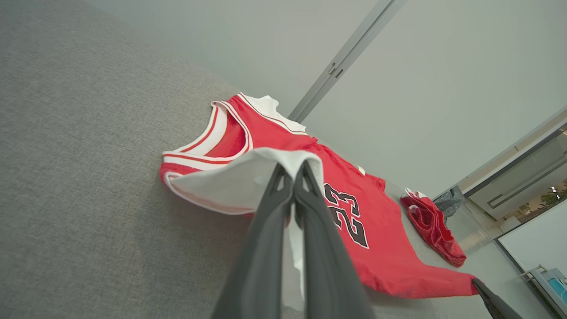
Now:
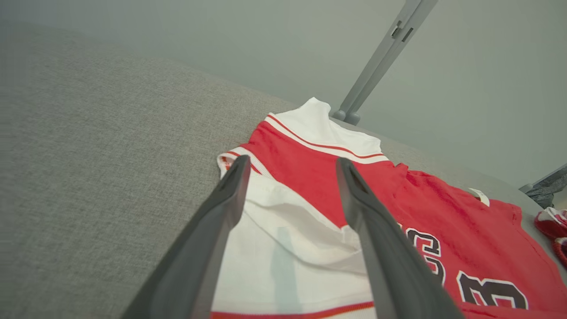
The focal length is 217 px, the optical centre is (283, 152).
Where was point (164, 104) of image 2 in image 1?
[178, 71]
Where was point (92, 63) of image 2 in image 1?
[131, 36]
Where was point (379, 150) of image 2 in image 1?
[303, 130]
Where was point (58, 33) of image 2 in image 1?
[102, 10]
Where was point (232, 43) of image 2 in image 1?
[212, 51]
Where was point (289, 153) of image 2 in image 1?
[250, 113]
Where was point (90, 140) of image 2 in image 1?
[141, 75]
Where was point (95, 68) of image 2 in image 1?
[134, 40]
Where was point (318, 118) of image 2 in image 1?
[269, 105]
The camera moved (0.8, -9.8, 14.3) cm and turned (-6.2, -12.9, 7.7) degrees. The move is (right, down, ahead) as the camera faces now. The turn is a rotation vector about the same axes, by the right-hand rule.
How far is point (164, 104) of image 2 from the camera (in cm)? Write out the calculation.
Match in image 1: (178, 71)
Lens distortion: small
With the camera's turn undone = (178, 71) rotated by (6.2, 12.9, -7.7) degrees = (219, 63)
Parallax in x = 219 - 164 = 55 px
Pixels from centre = 219 - 283 = -64 px
Depth = (focal length * move right - pixels from centre * move ahead) / parallax = (217 * 0.8 - (-64) * 14.3) / 55 = (173.6 - (-915.2)) / 55 = 1088.8 / 55 = 19.8 cm
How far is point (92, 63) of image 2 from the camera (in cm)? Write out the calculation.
Match in image 1: (131, 36)
Lens distortion: too large to triangulate
Depth by eye ~ 20.7 cm
